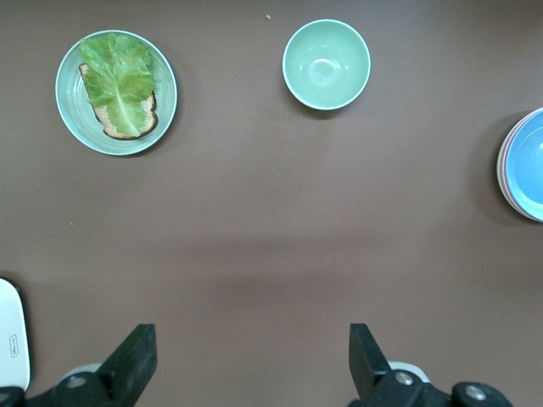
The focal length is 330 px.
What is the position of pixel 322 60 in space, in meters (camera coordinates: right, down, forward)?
(0.080, -0.242, 0.539)

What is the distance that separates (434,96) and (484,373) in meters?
0.513

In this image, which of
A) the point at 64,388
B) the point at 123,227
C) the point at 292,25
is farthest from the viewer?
the point at 123,227

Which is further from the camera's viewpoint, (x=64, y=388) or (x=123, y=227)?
(x=123, y=227)

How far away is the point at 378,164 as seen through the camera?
566mm

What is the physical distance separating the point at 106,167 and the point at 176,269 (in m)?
0.216

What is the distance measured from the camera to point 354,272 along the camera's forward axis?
587 millimetres

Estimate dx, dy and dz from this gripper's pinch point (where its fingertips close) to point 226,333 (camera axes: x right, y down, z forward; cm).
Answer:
(-7.6, 16.9, 43.6)

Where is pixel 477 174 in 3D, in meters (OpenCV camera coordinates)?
(0.353, -0.057, 0.567)

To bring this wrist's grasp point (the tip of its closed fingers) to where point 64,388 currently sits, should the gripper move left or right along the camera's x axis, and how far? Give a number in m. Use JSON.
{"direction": "left", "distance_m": 0.055}

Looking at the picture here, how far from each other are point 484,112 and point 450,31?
0.478 feet

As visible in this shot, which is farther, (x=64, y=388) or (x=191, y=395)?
(x=191, y=395)

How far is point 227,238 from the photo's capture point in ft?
1.906

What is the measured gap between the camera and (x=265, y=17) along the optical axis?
54.2 centimetres

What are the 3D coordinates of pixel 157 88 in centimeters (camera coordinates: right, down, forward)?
(-19.7, -20.0, 55.1)

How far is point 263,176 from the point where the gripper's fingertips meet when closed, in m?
0.421

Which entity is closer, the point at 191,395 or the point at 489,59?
the point at 489,59

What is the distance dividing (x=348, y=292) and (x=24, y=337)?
585 mm

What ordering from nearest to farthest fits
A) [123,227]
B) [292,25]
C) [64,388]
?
[64,388]
[292,25]
[123,227]

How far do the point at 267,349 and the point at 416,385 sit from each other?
54.7cm

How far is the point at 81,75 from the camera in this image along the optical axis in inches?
21.51

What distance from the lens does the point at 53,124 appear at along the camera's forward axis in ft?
1.844

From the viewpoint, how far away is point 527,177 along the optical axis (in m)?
0.557

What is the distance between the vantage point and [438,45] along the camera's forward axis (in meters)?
0.545

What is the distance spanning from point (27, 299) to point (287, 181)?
0.521m

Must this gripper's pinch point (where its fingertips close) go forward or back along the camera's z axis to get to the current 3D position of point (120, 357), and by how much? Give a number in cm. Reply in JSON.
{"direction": "back", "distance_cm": 4.4}

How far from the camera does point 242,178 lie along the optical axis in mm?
570
